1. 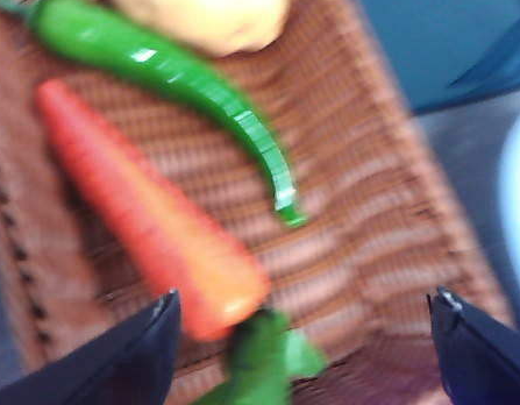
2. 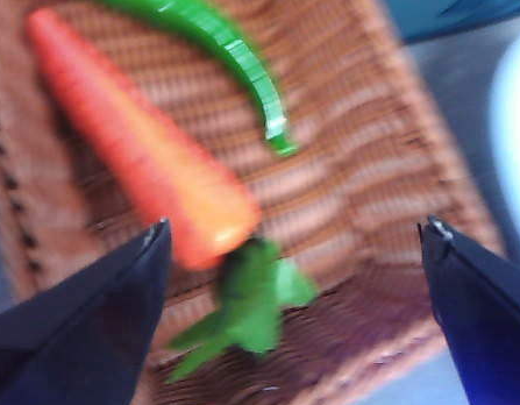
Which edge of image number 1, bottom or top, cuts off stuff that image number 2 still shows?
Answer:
bottom
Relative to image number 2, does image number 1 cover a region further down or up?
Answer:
up
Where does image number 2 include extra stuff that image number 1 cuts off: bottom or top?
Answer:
bottom
